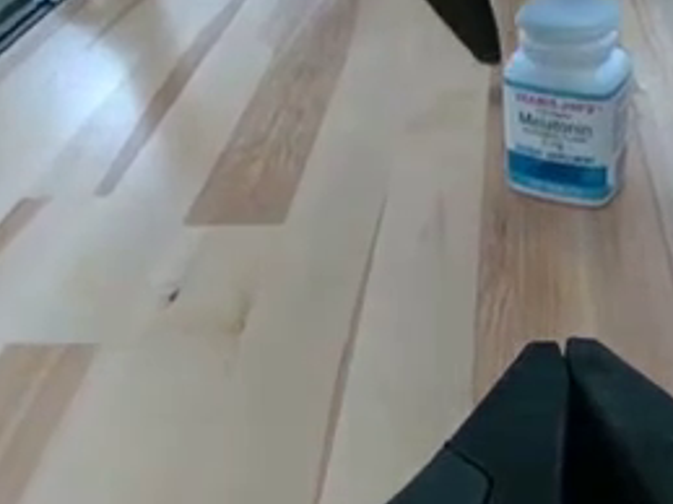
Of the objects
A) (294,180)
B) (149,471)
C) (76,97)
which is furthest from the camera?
(76,97)

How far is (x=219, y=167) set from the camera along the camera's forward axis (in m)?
0.43

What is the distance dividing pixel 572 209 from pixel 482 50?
0.09m

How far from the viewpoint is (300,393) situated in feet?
0.97

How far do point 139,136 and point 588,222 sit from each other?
0.24 meters

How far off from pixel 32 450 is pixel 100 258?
0.10 metres

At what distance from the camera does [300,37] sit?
551 mm

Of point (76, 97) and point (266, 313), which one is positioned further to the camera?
point (76, 97)

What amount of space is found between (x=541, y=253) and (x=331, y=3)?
320mm

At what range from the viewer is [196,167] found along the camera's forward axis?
0.43 m

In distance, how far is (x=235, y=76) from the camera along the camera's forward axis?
0.52 metres

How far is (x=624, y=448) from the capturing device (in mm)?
72

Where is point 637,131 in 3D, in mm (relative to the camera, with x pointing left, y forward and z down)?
(-151, 404, -61)

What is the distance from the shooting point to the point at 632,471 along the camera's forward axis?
6.9 centimetres

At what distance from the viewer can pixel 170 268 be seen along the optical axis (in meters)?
0.37

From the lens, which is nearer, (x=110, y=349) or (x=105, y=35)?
(x=110, y=349)

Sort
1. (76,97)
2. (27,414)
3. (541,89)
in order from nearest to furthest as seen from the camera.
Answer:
(27,414) < (541,89) < (76,97)

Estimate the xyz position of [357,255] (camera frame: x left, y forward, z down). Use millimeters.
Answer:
(-10, 355, 2)

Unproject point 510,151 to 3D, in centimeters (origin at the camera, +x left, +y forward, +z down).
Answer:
(-7.6, 36.2, -4.4)

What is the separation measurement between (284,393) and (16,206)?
195 millimetres

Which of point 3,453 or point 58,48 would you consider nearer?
point 3,453

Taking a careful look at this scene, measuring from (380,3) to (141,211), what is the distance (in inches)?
10.25

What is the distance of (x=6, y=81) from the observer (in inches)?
21.70
